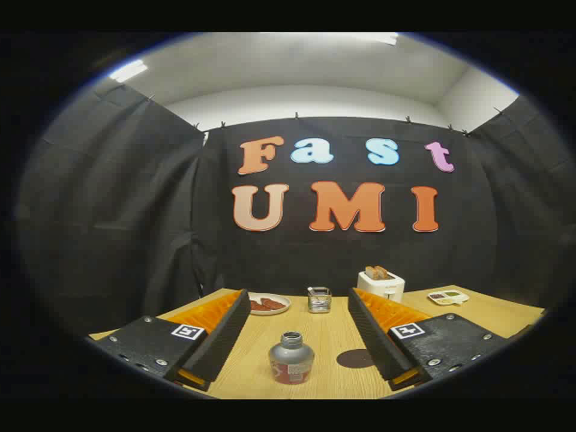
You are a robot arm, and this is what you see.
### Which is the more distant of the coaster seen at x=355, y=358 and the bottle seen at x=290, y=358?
The coaster.

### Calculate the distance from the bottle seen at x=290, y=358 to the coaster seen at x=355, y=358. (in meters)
Approx. 0.215 m.

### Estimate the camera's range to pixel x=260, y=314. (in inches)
Approx. 25.2 in.

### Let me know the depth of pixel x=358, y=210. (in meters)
Approx. 0.877 m.

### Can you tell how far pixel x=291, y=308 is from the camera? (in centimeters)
Approx. 70.1 cm.

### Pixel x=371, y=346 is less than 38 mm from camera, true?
No.

